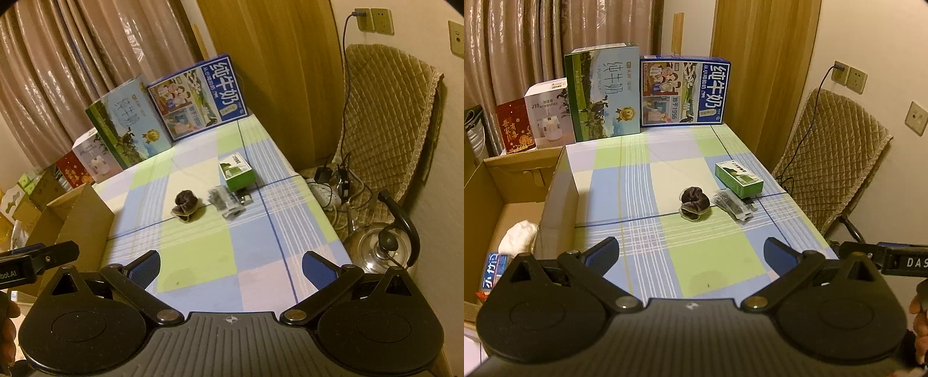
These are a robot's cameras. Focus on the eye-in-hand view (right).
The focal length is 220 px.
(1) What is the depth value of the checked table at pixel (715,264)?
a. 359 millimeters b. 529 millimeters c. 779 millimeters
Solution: a
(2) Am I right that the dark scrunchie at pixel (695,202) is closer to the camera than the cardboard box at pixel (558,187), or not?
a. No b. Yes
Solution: a
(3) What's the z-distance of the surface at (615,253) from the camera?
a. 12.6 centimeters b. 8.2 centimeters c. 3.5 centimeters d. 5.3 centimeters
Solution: a
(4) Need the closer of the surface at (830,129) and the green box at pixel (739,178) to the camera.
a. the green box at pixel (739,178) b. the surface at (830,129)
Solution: a
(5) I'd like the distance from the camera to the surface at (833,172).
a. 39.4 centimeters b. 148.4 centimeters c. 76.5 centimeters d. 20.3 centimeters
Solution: c
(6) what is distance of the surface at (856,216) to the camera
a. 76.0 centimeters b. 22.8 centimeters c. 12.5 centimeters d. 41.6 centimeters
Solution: a
